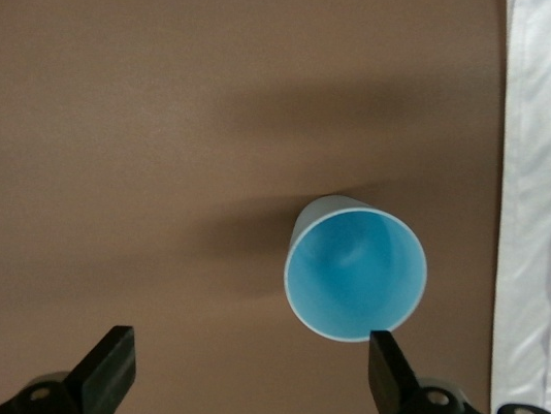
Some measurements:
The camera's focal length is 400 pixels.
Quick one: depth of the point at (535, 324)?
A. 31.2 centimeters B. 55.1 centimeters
A
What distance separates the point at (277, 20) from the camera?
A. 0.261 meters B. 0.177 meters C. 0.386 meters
A
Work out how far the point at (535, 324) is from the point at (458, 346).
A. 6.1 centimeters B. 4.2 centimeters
A
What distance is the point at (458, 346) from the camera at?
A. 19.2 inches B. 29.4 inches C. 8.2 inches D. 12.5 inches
D
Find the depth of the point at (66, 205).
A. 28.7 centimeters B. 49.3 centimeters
A
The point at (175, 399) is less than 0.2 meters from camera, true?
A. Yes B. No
B
